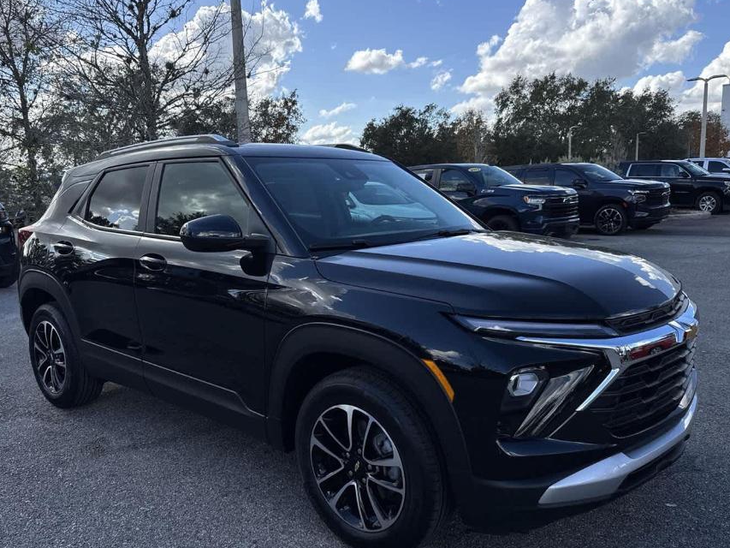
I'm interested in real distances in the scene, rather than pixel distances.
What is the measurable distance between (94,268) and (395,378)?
240 centimetres

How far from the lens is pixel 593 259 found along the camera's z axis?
2.80 meters

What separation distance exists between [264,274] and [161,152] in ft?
4.38

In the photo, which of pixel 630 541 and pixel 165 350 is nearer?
pixel 630 541

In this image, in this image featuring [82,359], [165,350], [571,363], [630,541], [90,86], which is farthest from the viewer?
[90,86]

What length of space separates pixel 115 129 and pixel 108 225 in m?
11.2

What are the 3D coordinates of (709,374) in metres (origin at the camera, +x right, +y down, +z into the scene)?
(2.62, 0.77, 4.79)

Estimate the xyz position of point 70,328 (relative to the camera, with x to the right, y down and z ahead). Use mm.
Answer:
(-1988, 368, 4259)

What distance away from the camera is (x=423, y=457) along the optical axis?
235 centimetres

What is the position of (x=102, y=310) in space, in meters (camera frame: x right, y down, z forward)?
(-1.63, 0.23, 3.92)

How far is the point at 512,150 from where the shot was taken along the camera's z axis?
70.3m

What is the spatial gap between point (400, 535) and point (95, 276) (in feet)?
8.38

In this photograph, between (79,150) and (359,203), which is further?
(79,150)

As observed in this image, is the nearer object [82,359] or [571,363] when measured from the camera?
[571,363]

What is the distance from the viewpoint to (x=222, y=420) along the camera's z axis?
324cm

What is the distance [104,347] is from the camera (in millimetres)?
3955

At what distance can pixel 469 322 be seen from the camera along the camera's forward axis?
2.26m

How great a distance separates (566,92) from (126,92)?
68.6 meters

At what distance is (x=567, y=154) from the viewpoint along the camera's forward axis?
2754 inches

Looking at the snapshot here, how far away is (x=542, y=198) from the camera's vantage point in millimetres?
11983

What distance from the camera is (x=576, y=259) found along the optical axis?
2787mm

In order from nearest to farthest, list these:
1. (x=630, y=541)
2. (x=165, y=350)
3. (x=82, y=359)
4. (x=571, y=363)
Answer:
(x=571, y=363), (x=630, y=541), (x=165, y=350), (x=82, y=359)

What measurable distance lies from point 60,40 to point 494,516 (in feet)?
48.7
